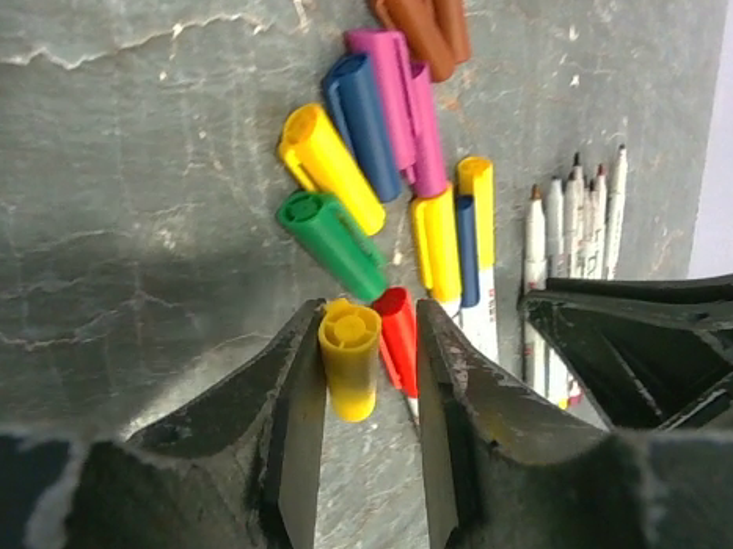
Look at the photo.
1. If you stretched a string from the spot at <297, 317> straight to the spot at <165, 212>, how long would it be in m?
approximately 0.035 metres
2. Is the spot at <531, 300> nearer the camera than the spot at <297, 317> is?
no
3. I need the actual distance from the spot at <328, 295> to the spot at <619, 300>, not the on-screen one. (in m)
approximately 0.148 metres
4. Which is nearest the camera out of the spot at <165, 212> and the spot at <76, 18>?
the spot at <76, 18>
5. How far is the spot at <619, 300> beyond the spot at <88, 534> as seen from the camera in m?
approximately 0.227 metres
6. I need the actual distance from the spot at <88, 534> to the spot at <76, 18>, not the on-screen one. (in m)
approximately 0.099 metres
